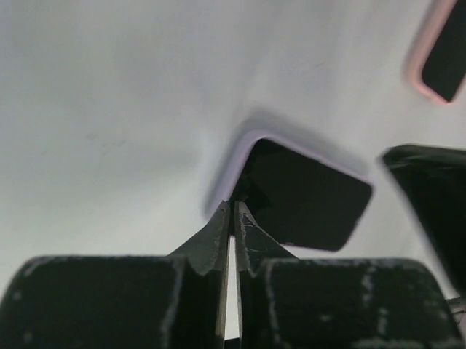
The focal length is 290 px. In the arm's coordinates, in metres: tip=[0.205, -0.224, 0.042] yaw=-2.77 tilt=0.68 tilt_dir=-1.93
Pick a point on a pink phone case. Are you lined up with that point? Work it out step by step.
Pink phone case: pixel (429, 25)
Where the gripper would land if lowered straight down: (206, 187)
Offset right in the image ≈ 0.193 m
Offset up in the image ≈ 0.098 m
Image right, in the arm's axes = (cos(yaw), sin(yaw)) = (cos(-2.77), sin(-2.77)) = (-0.932, -0.363)
Image up, in the arm's axes = (-sin(yaw), cos(yaw)) = (0.363, -0.932)
Move = offset right × image right + offset up × image up = 0.193 × (-0.932, -0.363) + 0.098 × (0.363, -0.932) = (-0.144, -0.161) m
Target = tip + move = (0.205, -0.224) + (-0.144, -0.161) = (0.061, -0.385) m
Distance to move = √((-0.144)² + (-0.161)²) = 0.216 m
Lined up (within 0.02 m)? 0.216 ≥ 0.02, so no
